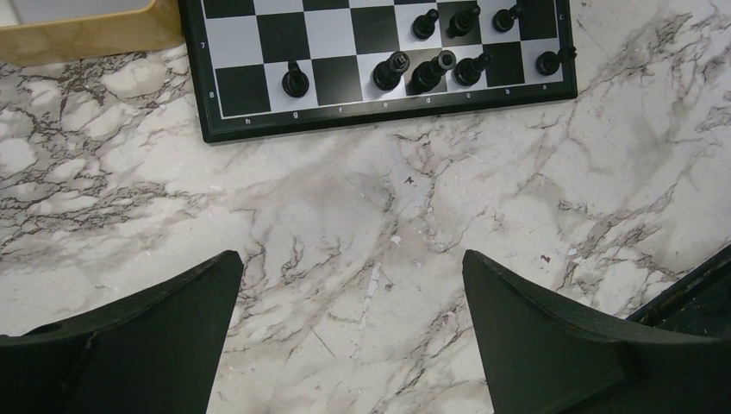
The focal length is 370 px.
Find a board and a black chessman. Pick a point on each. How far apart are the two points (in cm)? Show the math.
Board: pixel (339, 36), depth ≈ 25.4 cm
Black chessman: pixel (471, 68), depth ≈ 26.1 cm
Difference across the image ≈ 9.4 cm
Depth difference = 26.1 − 25.4 = 0.7 cm
Distance = √(difference across the image² + depth difference²) = √(9.4² + 0.7²) = 9.4 cm
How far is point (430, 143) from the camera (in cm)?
28.9
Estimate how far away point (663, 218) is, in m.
0.334
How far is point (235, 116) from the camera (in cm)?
24.7
